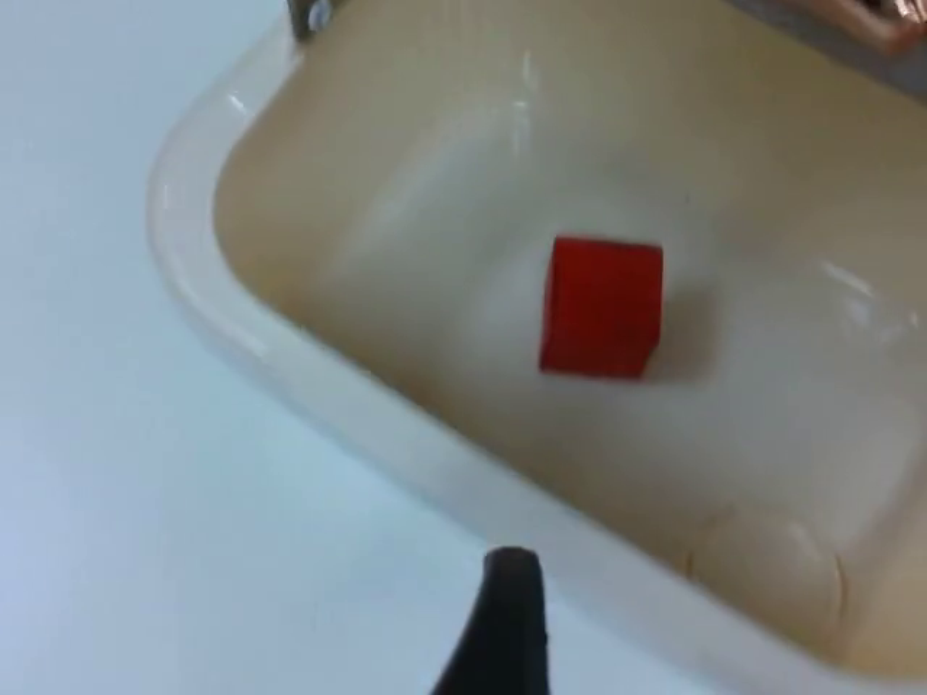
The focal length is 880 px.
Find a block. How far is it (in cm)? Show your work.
Pixel: (601, 304)
Edges: (595, 379), (609, 241)
Apparent size = √((609 − 595)² + (379 − 241)²) = 139 px
True size ≈ 6.5 cm
Depth = focal length × true size ÷ apparent size = 880 × 6.5 ÷ 139 = 41.2 cm
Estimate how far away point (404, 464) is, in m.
0.281
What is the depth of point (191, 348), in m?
0.428
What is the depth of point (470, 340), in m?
0.428
